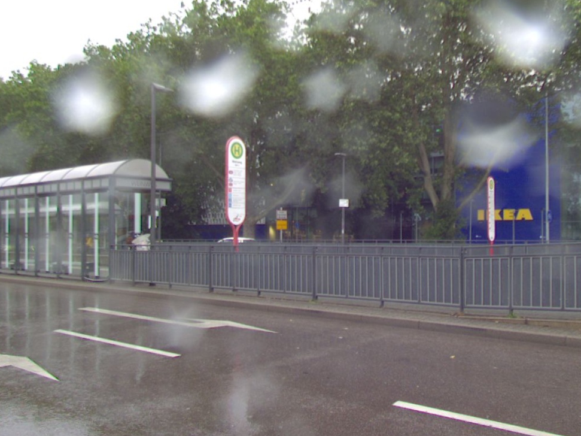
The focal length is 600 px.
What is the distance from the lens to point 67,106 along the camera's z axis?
55.0m

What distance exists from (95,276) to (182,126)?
28994 millimetres

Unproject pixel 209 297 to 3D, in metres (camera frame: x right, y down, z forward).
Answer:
(-1.56, 1.52, 11.71)

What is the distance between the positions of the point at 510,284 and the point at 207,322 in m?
6.38

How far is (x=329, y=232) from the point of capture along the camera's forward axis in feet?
199

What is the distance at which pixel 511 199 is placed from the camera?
191 ft

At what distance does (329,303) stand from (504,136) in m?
24.4

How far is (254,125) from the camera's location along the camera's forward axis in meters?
43.1

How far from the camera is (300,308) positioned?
983 cm

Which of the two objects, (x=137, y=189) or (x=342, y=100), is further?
(x=342, y=100)

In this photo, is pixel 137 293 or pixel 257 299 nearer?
pixel 257 299

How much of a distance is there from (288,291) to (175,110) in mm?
34650

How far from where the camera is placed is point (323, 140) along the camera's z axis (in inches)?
1627

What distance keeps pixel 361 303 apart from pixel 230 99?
30897mm

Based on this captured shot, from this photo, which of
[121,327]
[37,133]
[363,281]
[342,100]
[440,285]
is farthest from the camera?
[37,133]

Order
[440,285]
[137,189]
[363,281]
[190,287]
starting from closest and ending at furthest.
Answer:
[440,285] → [363,281] → [190,287] → [137,189]

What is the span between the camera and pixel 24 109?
2124 inches

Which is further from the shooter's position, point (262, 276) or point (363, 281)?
point (262, 276)

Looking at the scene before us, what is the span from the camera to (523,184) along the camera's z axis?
188ft

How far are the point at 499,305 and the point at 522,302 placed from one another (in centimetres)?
32

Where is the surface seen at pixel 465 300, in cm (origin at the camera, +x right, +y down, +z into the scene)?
(252, 115, 843)

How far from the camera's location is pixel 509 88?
2725 centimetres

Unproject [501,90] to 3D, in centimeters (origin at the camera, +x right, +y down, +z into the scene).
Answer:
(1005, -591, 2787)
